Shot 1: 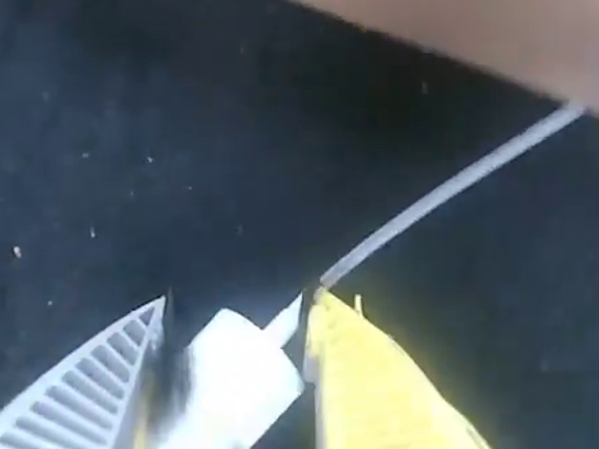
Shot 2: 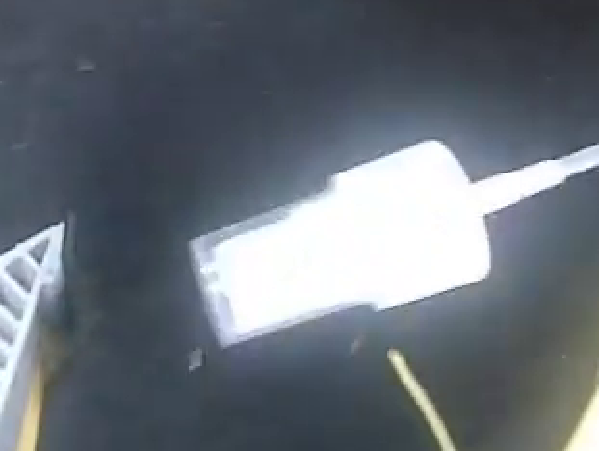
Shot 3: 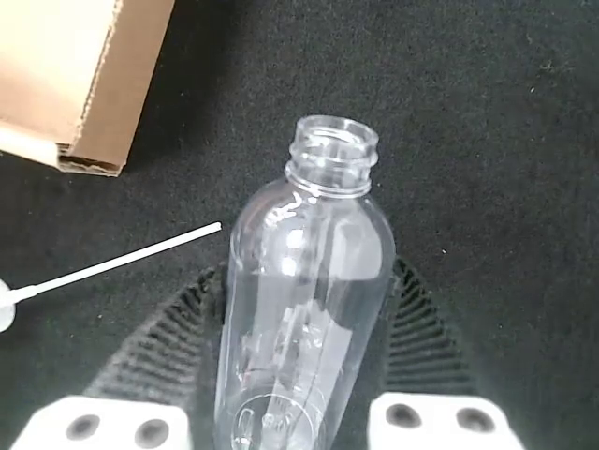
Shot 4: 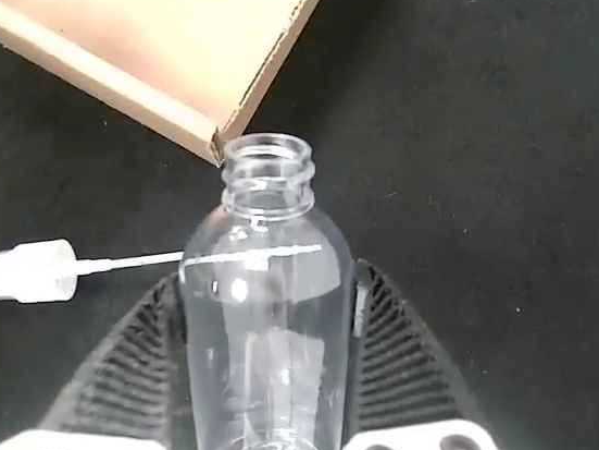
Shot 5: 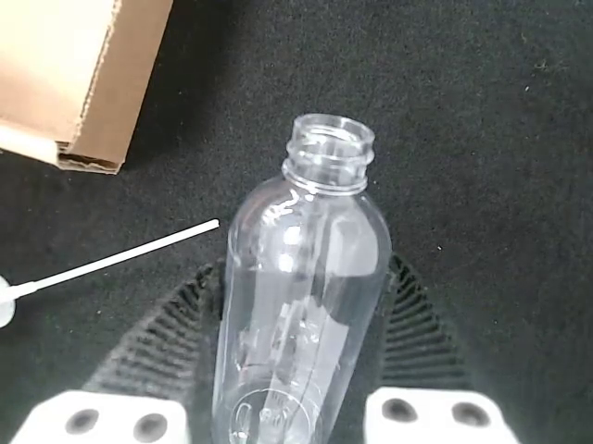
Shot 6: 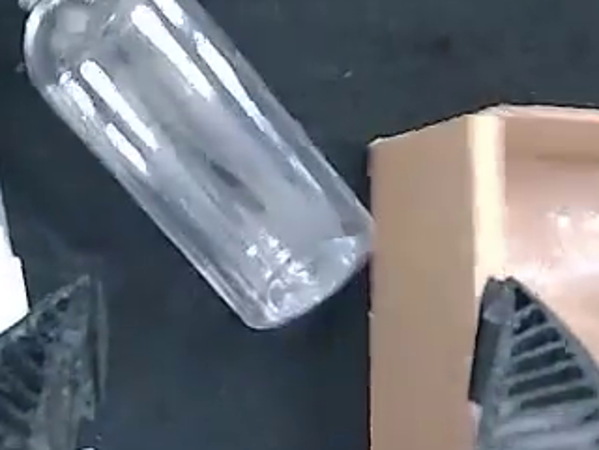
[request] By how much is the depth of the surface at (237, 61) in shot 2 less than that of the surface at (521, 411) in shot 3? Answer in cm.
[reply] 5.0 cm
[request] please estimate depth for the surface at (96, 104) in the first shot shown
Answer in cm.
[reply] approximately 11.7 cm
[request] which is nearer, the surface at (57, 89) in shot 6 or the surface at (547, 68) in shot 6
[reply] the surface at (57, 89) in shot 6
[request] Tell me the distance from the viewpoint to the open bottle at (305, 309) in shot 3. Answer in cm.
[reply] approximately 12.1 cm
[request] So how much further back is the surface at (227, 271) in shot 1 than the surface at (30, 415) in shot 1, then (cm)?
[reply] approximately 4.0 cm
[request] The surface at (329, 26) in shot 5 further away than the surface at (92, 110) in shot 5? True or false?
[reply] true
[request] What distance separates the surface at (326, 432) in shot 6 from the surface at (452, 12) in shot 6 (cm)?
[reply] approximately 13.8 cm
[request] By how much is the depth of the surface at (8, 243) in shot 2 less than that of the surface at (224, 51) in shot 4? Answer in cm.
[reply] 6.7 cm
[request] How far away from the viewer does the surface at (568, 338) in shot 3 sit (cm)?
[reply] approximately 18.8 cm
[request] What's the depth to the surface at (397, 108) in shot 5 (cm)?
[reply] approximately 18.2 cm
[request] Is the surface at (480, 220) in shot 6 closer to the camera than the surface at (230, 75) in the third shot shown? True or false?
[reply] false
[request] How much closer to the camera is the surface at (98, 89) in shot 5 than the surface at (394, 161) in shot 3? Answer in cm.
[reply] 5.3 cm
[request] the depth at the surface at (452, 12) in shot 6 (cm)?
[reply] approximately 28.0 cm
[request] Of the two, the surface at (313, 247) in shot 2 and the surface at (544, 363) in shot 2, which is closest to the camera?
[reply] the surface at (313, 247) in shot 2
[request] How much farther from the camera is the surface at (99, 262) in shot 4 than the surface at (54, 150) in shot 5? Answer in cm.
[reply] 6.7 cm
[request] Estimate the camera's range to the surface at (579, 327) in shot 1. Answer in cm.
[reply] approximately 15.8 cm
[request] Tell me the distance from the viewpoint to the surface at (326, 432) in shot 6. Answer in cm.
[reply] approximately 24.8 cm
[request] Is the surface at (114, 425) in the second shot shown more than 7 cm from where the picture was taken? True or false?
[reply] true
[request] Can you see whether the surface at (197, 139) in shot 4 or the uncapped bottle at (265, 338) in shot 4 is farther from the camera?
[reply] the surface at (197, 139) in shot 4
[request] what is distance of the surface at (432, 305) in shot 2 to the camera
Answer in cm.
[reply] approximately 16.4 cm
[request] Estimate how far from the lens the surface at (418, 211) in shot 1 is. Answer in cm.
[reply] approximately 14.1 cm
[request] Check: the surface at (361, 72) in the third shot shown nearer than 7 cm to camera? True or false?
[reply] false
